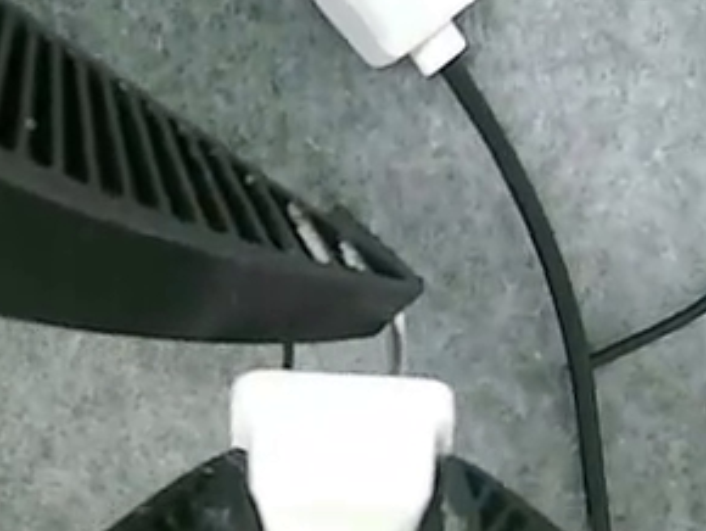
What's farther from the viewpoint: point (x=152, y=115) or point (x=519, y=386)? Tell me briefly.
I think point (x=519, y=386).
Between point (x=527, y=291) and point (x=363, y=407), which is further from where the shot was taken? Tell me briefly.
Farther: point (x=527, y=291)
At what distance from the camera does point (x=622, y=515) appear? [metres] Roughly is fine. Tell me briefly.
It's roughly 0.28 meters from the lens.
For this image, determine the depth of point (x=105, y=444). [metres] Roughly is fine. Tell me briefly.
Point (x=105, y=444) sits about 0.25 meters away.
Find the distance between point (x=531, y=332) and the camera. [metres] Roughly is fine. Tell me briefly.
It's about 0.27 meters away.
